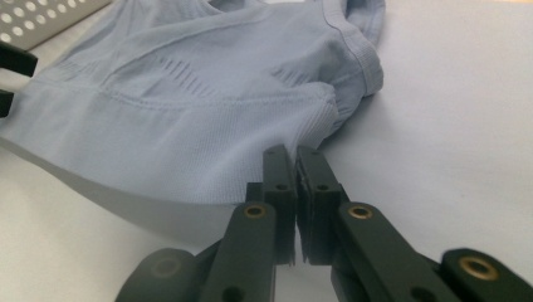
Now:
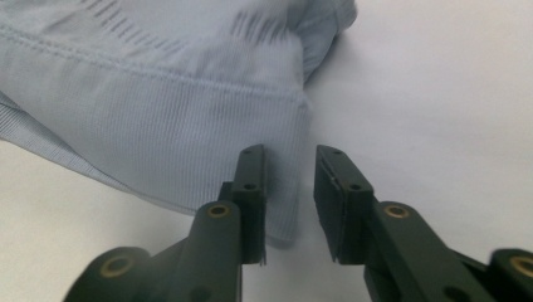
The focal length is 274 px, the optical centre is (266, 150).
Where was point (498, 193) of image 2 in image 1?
out of view
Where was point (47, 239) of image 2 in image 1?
hidden
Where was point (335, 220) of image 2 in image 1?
on the gripper
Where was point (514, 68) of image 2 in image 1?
out of view
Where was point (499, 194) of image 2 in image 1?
out of view
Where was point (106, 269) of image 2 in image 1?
on the gripper
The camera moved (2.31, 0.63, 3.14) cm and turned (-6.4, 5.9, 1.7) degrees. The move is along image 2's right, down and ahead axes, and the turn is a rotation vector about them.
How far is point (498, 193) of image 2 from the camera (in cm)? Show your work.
In image 1: out of view, so can't triangulate
Estimated depth ≈ 11.9 cm
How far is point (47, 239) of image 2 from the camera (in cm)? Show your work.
In image 1: hidden, so can't triangulate
Estimated depth ≈ 12.3 cm
